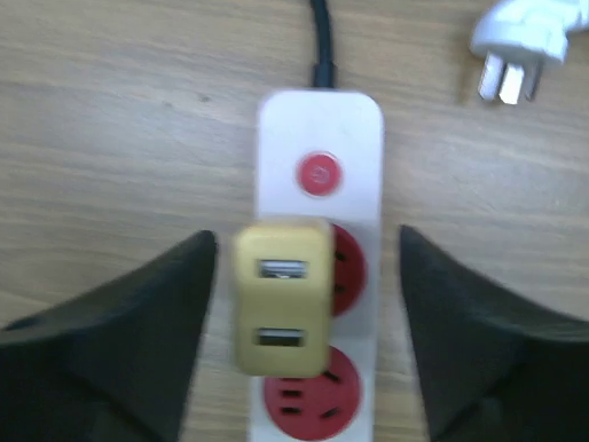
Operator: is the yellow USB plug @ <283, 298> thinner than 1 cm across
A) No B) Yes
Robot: A
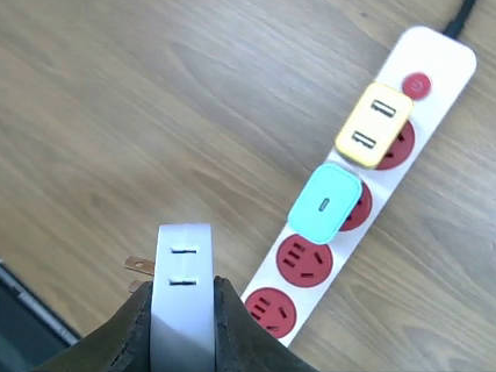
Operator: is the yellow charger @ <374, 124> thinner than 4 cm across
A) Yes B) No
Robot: A
